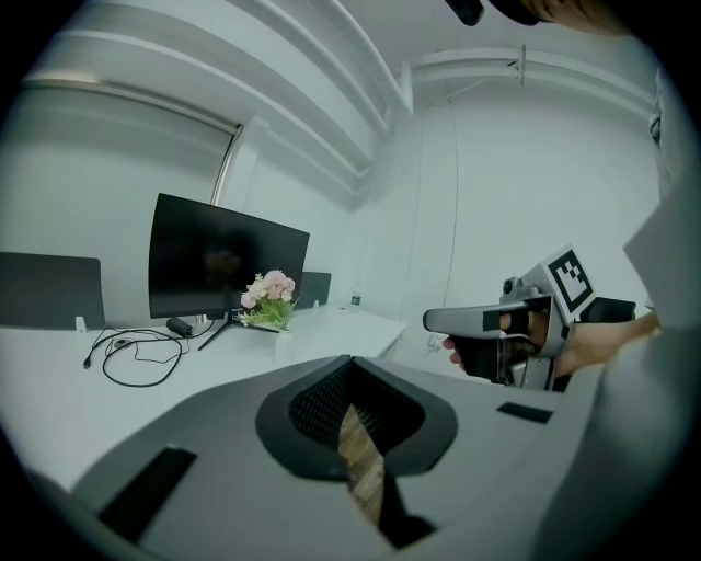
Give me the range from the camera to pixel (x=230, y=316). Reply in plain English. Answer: Pixel (x=230, y=316) appears at a camera distance of 59.7 cm.
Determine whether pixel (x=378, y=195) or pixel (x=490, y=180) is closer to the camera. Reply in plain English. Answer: Out of pixel (x=378, y=195) and pixel (x=490, y=180), closest to the camera is pixel (x=490, y=180).
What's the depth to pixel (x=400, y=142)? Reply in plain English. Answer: The distance between the camera and pixel (x=400, y=142) comes out to 120.2 cm.
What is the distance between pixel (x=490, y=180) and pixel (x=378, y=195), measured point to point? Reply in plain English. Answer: The 3D distance between pixel (x=490, y=180) and pixel (x=378, y=195) comes to 87.4 cm.
